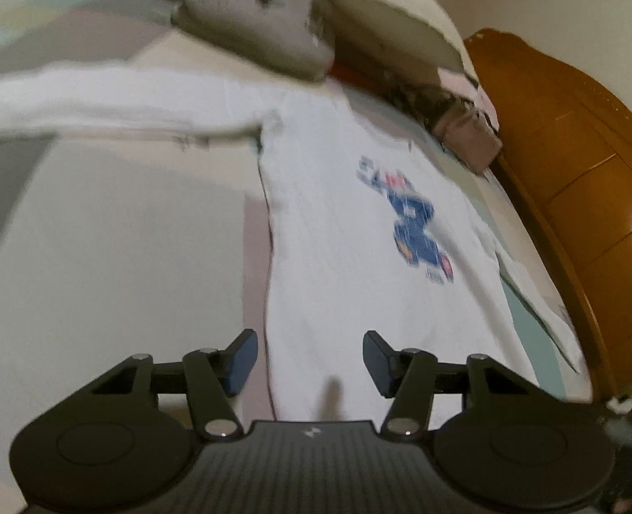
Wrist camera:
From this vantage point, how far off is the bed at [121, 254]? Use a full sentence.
Along the camera's viewing axis, the bed at [121, 254] is 16.6 cm out.
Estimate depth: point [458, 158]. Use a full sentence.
The camera is separated from point [458, 158] by 75.2 cm.
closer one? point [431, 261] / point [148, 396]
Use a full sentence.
Point [431, 261] and point [148, 396] differ in depth, and the closer of them is point [148, 396].
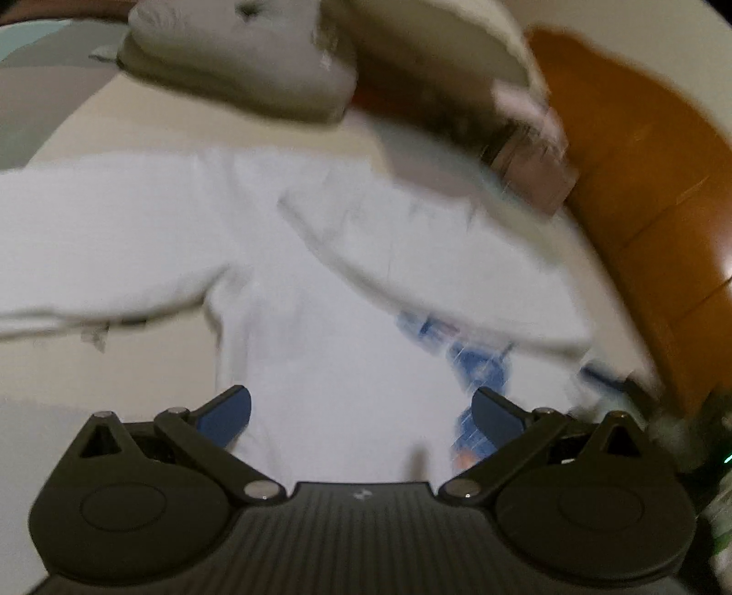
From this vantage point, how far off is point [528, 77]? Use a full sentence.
Along the camera's viewing axis, point [528, 77] is 44.2 cm out.
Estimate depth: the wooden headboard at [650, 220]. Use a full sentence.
The camera is separated from the wooden headboard at [650, 220] by 65.0 cm.
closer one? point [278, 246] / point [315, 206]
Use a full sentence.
Point [278, 246] and point [315, 206] differ in depth, and the closer of them is point [278, 246].
